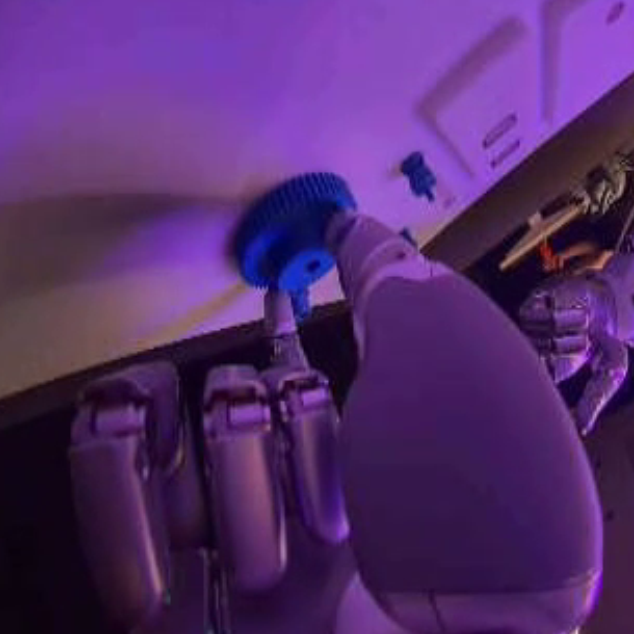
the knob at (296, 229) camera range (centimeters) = 12.1
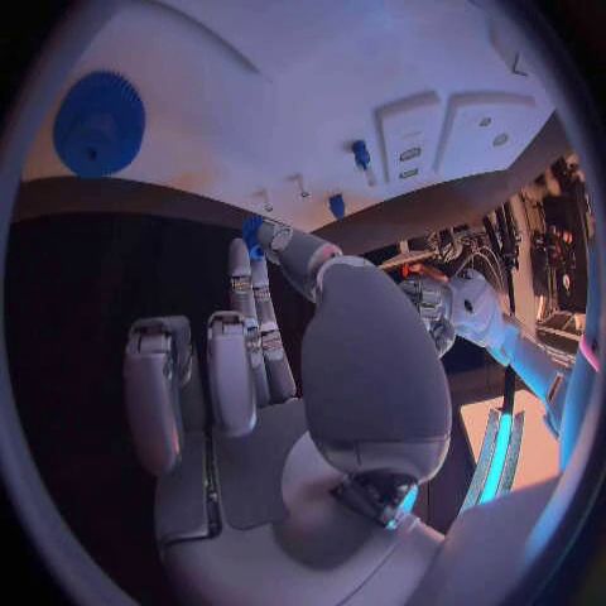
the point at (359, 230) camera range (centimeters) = 37.5
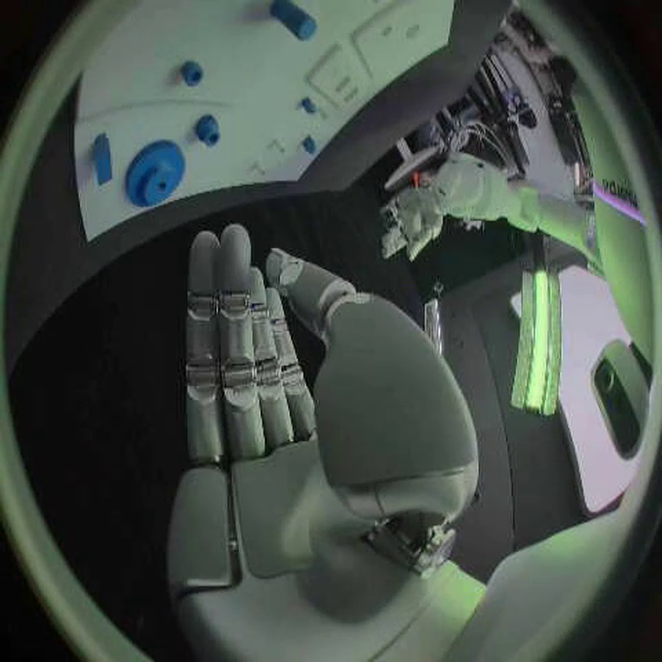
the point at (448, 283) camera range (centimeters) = 261.9
